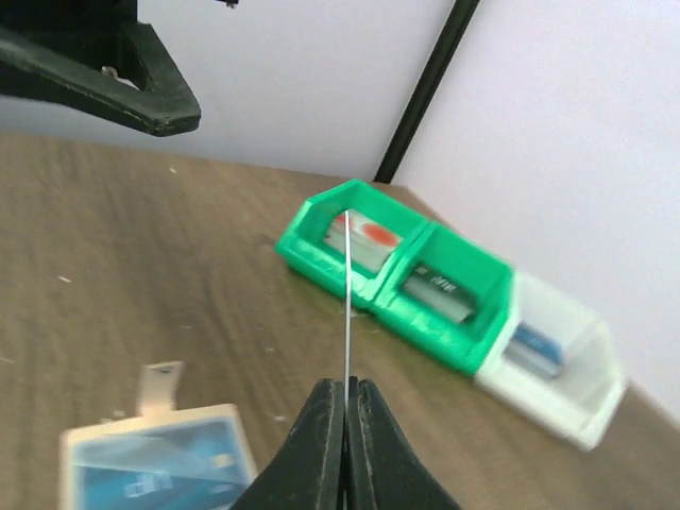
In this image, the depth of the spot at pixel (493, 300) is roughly 19.0 inches.
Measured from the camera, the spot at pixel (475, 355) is 15.8 inches away.
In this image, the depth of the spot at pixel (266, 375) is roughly 13.4 inches.
